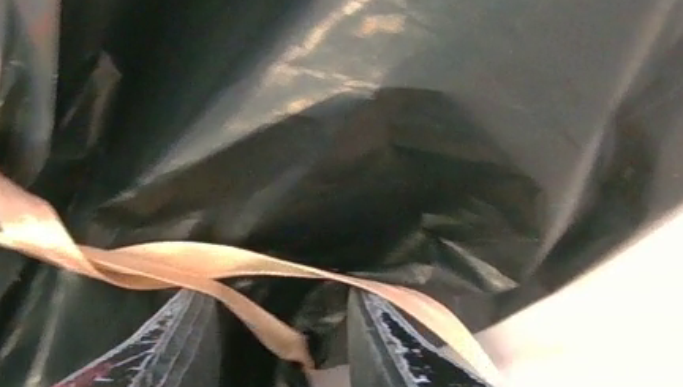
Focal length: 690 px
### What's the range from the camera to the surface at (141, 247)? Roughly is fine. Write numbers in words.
Thirteen centimetres.

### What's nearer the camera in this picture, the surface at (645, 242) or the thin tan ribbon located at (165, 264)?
The thin tan ribbon located at (165, 264).

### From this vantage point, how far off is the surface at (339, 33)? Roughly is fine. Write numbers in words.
Twelve centimetres.

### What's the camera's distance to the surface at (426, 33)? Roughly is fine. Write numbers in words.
Twelve centimetres.

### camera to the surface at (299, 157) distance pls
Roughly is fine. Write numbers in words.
Thirteen centimetres.

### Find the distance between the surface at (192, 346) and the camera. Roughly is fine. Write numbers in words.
Eleven centimetres.

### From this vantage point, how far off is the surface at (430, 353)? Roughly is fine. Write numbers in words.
Ten centimetres.

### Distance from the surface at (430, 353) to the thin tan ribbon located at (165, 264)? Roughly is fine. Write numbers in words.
Six centimetres.

